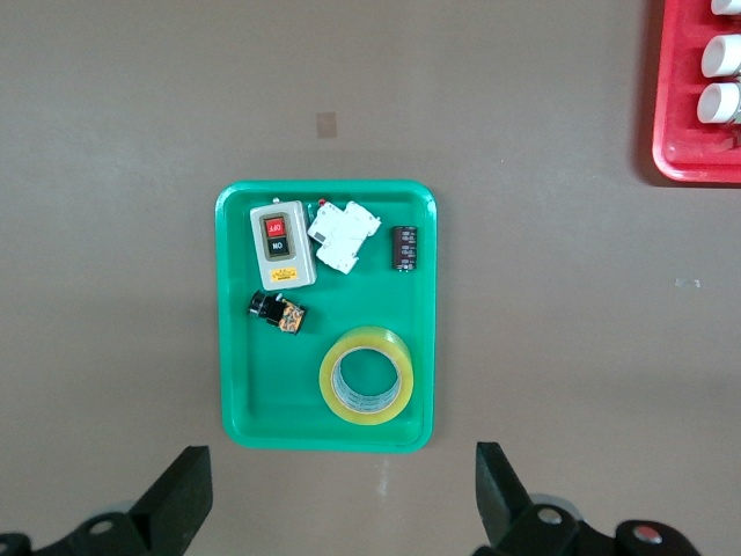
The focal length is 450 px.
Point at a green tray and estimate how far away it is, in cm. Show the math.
Position in the image: (249, 394)
Endpoints: (326, 181), (326, 450)
Size in pixels = 450 - 181 = 269 px
Real size ≈ 33.2 cm
Distance = focal length × real size / size in pixels = 450 × 33.2 / 269 = 55.5 cm
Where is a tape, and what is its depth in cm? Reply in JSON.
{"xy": [366, 374], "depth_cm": 57.5}
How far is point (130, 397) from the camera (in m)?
0.601
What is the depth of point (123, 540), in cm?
9.8
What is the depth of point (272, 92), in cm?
54.1
